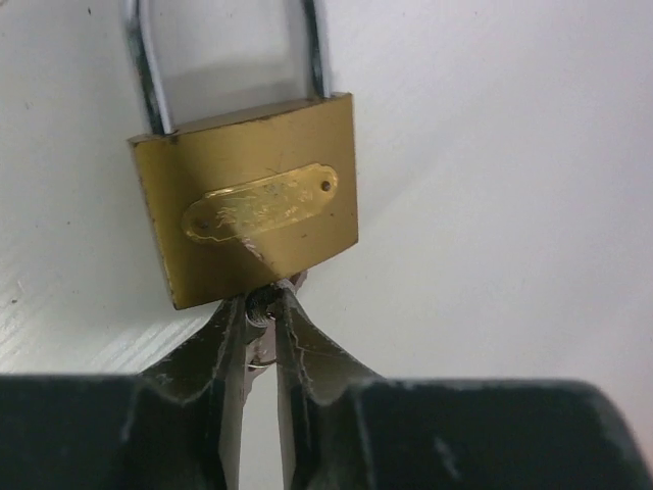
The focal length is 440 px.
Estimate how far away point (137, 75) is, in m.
0.12
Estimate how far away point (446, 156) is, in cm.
17.2
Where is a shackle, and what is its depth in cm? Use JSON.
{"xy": [138, 30], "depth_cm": 11.3}
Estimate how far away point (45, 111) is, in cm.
11.1
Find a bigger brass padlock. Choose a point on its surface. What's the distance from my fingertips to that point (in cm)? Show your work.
Where the fingertips would meet: pixel (259, 296), depth ≈ 15.0 cm
Bigger brass padlock: pixel (249, 170), depth ≈ 12.4 cm
Forward = object depth − fingertip depth = 12.4 − 15.0 = -2.6 cm
Right of the fingertips ≈ -0.3 cm
Down from the fingertips ≈ -3.8 cm
Straight-line distance = √(forward² + right² + down²) = √((-2.6)² + (-0.3)² + (-3.8)²) = 4.6 cm
